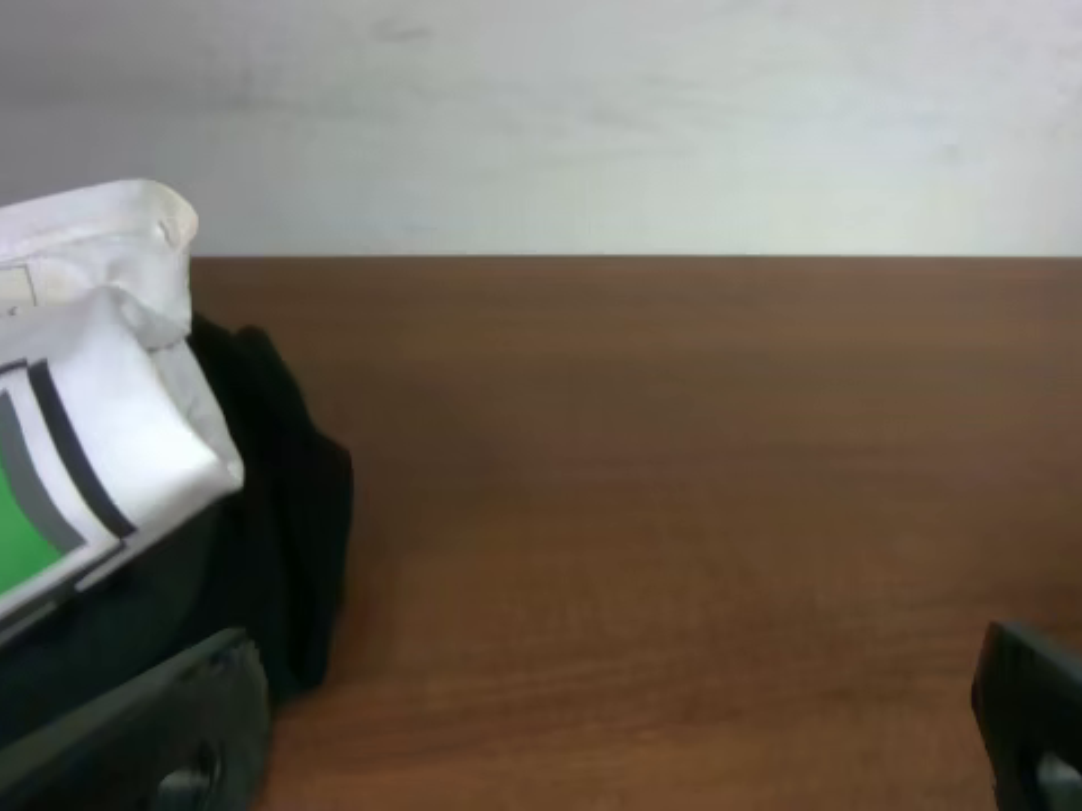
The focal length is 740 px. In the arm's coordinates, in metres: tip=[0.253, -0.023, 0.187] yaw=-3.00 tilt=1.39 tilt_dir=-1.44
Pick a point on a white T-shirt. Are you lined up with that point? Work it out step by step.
White T-shirt: at (41, 451)
Going straight down, the gripper lands: below the picture
Offset right in the picture ~ -0.160 m
Offset up in the picture ~ 0.098 m
Picture right, in the arm's axes = (cos(yaw), sin(yaw)) = (cos(-3.00), sin(-3.00)) = (-0.990, -0.141)
Picture up, in the arm's axes = (-sin(yaw), cos(yaw)) = (0.141, -0.990)
Move = offset right * picture right + offset up * picture up = -0.160 * (-0.990, -0.141) + 0.098 * (0.141, -0.990) = (0.172, -0.074) m
Target = tip + move = (0.253, -0.023) + (0.172, -0.074) = (0.425, -0.097) m
Distance to move = sqrt(0.172**2 + (-0.074)**2) = 0.187 m
Lined up (within 0.02 m)? 0.187 >= 0.02, so no
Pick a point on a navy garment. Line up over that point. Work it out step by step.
Navy garment: at (289, 519)
Going straight down, the gripper lands: below the picture
Offset right in the picture ~ -0.137 m
Offset up in the picture ~ 0.169 m
Picture right, in the arm's axes = (cos(yaw), sin(yaw)) = (cos(-3.00), sin(-3.00)) = (-0.990, -0.141)
Picture up, in the arm's axes = (-sin(yaw), cos(yaw)) = (0.141, -0.990)
Move = offset right * picture right + offset up * picture up = -0.137 * (-0.990, -0.141) + 0.169 * (0.141, -0.990) = (0.159, -0.148) m
Target = tip + move = (0.253, -0.023) + (0.159, -0.148) = (0.412, -0.171) m
Distance to move = sqrt(0.159**2 + (-0.148)**2) = 0.217 m
Lined up before the move (within 0.02 m)? 0.217 >= 0.02, so no
